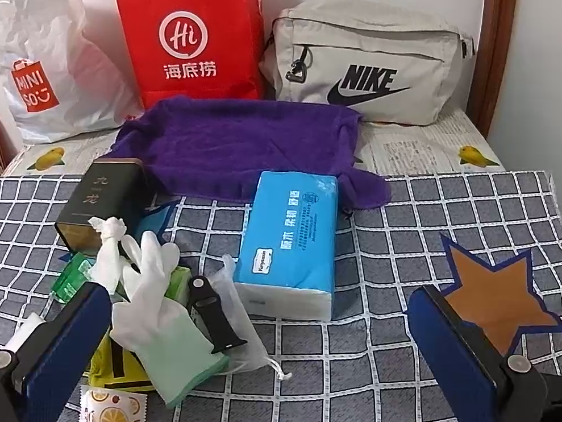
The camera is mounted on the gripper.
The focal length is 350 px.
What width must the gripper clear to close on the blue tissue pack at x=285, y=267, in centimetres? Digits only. 9
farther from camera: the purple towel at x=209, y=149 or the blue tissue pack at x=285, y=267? purple towel
